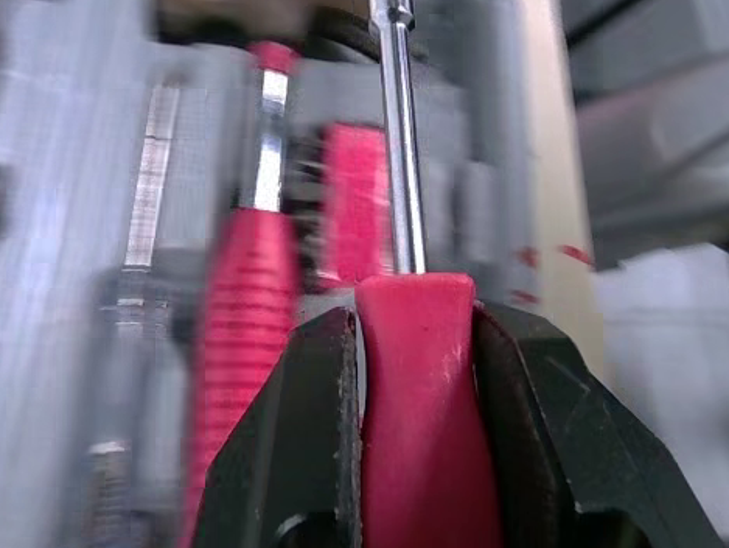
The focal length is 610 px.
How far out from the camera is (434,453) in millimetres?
79

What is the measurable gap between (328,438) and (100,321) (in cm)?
9.8

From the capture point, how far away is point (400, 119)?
0.11 metres

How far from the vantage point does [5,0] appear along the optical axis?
16.4 cm

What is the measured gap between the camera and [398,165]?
4.12 inches

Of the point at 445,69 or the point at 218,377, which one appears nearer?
the point at 218,377

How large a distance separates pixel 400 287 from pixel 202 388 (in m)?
0.07

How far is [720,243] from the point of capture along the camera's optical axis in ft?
1.02

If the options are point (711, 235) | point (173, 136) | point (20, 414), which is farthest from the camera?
point (711, 235)

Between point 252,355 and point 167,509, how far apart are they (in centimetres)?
3.8

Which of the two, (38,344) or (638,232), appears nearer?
(38,344)

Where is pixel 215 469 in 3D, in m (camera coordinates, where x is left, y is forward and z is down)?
(0.015, 0.063, 0.020)

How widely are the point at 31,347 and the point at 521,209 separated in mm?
124

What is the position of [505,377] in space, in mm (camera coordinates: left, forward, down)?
(-18, 76, 13)

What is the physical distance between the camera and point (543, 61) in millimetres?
199

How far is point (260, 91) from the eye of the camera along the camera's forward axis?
0.17m

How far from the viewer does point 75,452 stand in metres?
0.13

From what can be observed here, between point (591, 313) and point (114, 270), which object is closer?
point (114, 270)

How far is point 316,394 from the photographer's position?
0.229 ft

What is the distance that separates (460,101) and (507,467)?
12.9cm

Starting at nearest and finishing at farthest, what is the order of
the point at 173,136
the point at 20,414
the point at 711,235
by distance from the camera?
the point at 20,414 → the point at 173,136 → the point at 711,235

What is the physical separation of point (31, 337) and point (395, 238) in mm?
88

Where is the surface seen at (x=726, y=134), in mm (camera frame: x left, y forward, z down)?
(-167, 277, -64)
